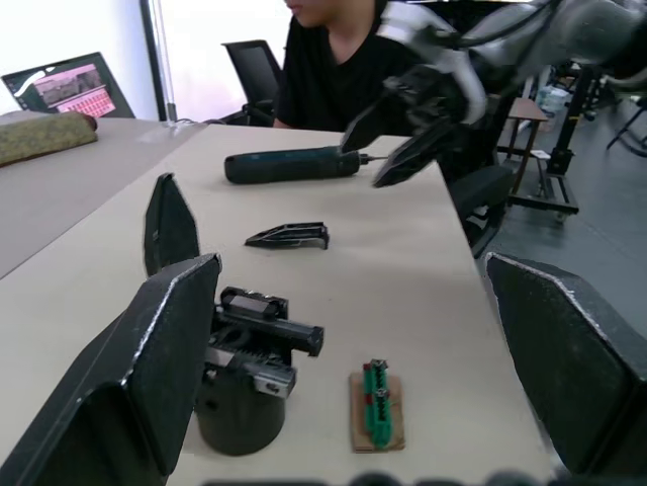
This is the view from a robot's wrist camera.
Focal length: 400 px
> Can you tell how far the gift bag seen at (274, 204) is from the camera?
Can't see any gift bag.
> What distance is pixel (517, 285) from the camera at?
Approx. 8.8 cm.
> Estimate the real-world distance between pixel (182, 204) and pixel (418, 37).
Approx. 24.2 cm.
> The screwdriver seen at (294, 165) and pixel (47, 229): which of them is farther from the lens?
The screwdriver seen at (294, 165).
